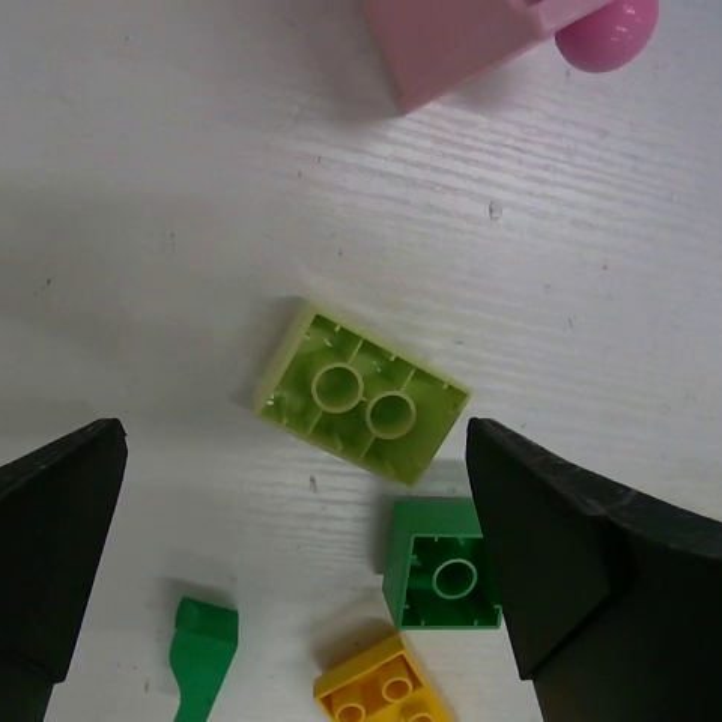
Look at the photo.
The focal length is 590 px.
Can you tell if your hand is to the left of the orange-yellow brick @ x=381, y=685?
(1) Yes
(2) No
1
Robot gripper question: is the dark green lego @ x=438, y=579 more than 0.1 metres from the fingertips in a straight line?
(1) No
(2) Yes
1
